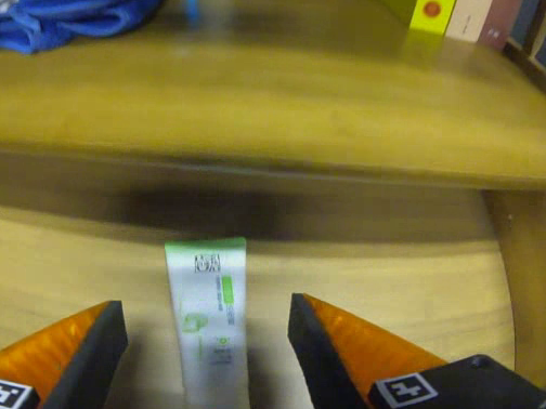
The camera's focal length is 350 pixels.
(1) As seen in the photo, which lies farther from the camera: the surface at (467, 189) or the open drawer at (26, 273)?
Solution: The more distant is the surface at (467, 189).
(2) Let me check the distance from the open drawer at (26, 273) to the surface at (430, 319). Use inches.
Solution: Around 12.1 in, point to point.
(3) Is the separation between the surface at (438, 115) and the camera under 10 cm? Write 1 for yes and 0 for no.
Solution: 0
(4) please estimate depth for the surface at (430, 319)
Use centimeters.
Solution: Its depth is about 23.9 cm.
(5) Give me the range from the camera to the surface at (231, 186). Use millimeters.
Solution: 294 mm from the camera.
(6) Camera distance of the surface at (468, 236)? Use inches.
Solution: Around 11.4 in.
